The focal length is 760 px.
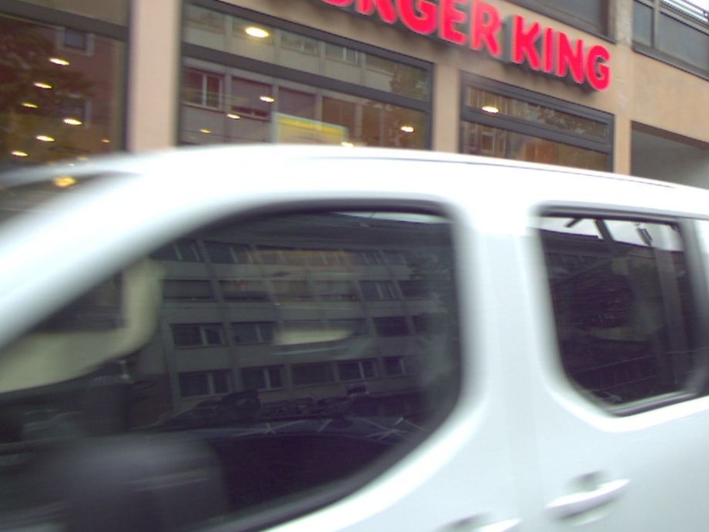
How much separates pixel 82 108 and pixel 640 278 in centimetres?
146

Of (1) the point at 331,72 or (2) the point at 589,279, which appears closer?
(1) the point at 331,72

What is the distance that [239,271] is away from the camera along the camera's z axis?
49.6 inches

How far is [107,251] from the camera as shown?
115 cm

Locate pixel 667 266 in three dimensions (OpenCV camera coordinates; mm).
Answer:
(865, 2, 2033)

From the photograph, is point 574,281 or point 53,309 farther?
point 574,281

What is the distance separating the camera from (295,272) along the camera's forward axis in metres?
1.34

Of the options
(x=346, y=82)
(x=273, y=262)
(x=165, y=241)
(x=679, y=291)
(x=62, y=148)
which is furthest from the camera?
(x=679, y=291)

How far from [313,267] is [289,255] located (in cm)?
9

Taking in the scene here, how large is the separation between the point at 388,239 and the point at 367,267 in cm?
10

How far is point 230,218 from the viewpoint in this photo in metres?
1.25

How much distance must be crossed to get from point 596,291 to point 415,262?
0.87m

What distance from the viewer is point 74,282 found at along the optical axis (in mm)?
1333

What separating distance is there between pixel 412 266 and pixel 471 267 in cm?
17

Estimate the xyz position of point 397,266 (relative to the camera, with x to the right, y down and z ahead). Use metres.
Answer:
(0.08, 0.00, 1.46)

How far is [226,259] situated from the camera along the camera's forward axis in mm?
1242

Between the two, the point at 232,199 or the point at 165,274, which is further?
the point at 232,199

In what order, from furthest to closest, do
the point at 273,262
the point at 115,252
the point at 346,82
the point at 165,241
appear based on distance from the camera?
the point at 346,82, the point at 273,262, the point at 115,252, the point at 165,241

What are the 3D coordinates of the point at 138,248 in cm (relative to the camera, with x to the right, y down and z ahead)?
(-29, -2, 109)

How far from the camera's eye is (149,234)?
1180mm

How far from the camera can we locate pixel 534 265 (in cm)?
171

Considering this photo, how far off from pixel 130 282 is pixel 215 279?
15 cm

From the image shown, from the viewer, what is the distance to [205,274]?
1244mm
